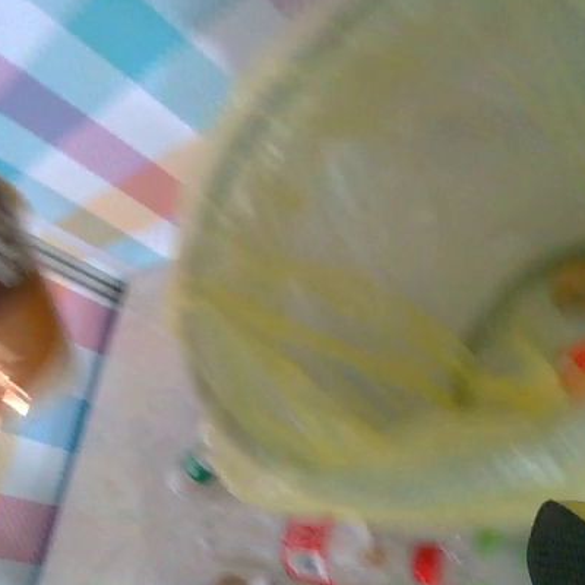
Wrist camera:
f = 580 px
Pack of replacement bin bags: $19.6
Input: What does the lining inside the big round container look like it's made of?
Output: Thin, translucent plastic
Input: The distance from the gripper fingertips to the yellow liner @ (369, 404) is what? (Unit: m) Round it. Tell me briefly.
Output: Something like 0.27 m.
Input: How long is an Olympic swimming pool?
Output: An Olympic swimming pool is 50 metres long.
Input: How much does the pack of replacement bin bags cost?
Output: The pack of replacement bin bags costs $19.6.
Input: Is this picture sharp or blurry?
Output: It is quite blurry, as if the camera was moving when it was taken.
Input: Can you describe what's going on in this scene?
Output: A large round bin with a yellowish plastic liner fills much of the view, with a few items inside it. Around it are a pale floor with scattered litter, including red and green pieces, and colourful checked fabric or matting. A brownish, shiny object is partly visible at the left edge.
